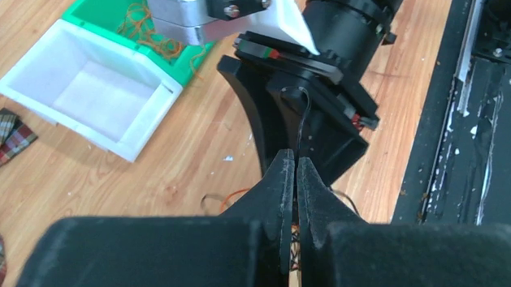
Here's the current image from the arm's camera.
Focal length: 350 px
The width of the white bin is 120 mm.
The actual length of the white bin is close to 188 mm.
